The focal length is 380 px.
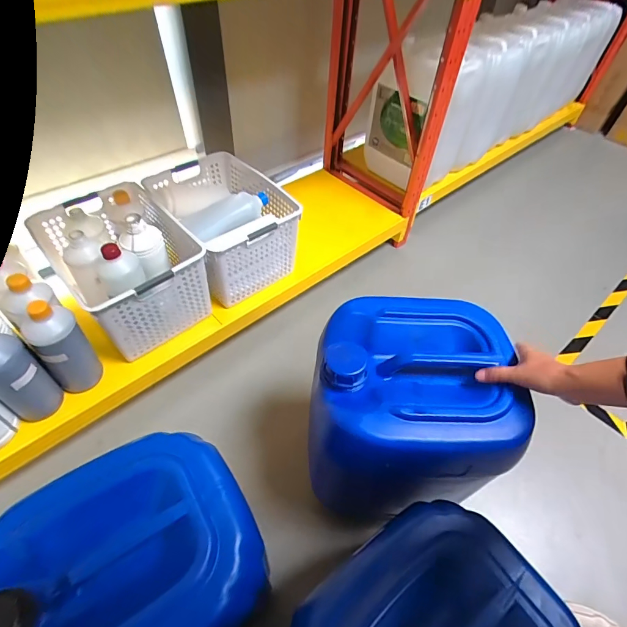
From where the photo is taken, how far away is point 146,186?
92.1 cm

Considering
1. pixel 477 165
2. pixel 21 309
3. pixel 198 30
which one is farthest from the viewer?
pixel 477 165

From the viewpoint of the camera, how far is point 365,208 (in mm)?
1397

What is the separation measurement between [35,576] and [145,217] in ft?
2.389

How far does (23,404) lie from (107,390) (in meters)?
0.144

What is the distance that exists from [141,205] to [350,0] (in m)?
0.773

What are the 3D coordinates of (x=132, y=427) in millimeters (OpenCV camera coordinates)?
(-403, 255, 850)

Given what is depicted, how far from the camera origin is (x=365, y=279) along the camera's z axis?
126.8cm

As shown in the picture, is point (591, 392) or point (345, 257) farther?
point (345, 257)

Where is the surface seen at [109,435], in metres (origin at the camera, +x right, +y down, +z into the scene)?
(-0.444, 0.265, 0.825)

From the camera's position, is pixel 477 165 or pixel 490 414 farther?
pixel 477 165

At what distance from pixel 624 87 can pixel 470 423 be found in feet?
8.220

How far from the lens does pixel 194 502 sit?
0.455 metres

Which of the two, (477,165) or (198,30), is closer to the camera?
(198,30)

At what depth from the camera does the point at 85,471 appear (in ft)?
1.572

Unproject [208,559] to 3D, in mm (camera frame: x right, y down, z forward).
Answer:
(-118, 277, 428)

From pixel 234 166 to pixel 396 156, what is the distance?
56.7 cm

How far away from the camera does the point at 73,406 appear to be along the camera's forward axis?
786 mm

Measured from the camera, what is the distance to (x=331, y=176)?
4.592 ft

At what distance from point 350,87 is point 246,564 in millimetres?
1476

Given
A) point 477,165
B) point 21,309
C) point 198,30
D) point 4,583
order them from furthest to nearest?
point 477,165, point 198,30, point 21,309, point 4,583

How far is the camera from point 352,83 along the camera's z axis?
1367 mm

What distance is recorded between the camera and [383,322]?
599 millimetres
